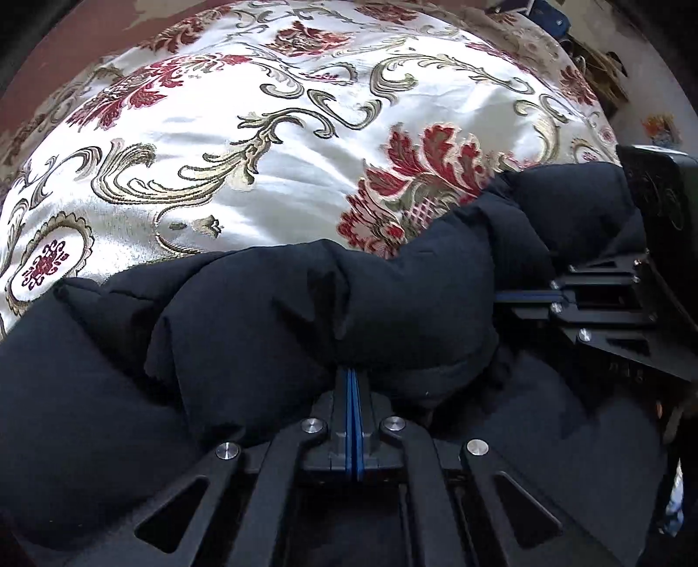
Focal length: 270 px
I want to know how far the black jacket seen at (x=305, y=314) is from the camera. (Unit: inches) The depth is 3.7 inches.
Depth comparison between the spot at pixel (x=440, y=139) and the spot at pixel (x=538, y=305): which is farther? The farther one is the spot at pixel (x=440, y=139).
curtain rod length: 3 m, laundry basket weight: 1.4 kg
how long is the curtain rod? 3 m
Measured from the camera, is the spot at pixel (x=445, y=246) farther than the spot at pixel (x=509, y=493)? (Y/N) Y
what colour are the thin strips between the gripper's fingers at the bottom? blue
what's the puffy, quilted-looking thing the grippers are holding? a padded jacket
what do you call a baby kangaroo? a joey
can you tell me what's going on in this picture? two robot-style grippers are holding a dark puffy garment in front of a shiny fabric surface with a floral and scroll pattern.
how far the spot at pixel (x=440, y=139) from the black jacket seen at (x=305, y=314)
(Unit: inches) 7.2 inches
